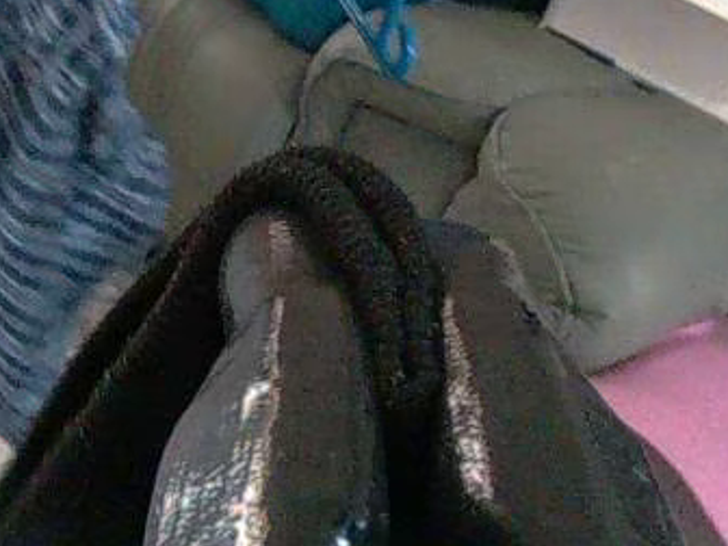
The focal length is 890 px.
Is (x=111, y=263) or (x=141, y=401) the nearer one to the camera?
(x=141, y=401)

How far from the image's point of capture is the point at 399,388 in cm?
6.8

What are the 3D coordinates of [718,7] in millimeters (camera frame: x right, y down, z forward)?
(325, -245, 809)

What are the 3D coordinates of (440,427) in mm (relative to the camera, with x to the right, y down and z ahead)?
(5, 11, 65)

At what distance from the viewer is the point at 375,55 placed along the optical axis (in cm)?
82.7

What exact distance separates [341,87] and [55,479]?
80.3 centimetres

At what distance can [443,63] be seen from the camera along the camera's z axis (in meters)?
0.821

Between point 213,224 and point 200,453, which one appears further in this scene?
point 213,224

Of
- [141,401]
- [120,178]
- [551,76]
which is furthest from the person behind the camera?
[551,76]

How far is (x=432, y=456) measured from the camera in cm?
6.5

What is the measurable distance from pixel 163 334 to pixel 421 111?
2.452 feet

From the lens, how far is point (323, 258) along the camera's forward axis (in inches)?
3.24

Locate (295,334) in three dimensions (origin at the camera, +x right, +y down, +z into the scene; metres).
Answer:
(-0.005, 0.005, 0.069)

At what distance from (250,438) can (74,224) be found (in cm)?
46.8

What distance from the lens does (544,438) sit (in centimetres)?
6.3

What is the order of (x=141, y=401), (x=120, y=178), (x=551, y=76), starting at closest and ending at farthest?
(x=141, y=401), (x=120, y=178), (x=551, y=76)

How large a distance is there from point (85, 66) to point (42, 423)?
382mm

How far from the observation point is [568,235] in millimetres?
722

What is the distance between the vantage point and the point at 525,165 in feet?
2.479

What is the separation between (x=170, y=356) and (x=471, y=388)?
4.2 cm

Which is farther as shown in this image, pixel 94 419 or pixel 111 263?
pixel 111 263

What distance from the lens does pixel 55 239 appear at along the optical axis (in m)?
0.501

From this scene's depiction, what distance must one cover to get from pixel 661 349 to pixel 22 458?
0.731 meters
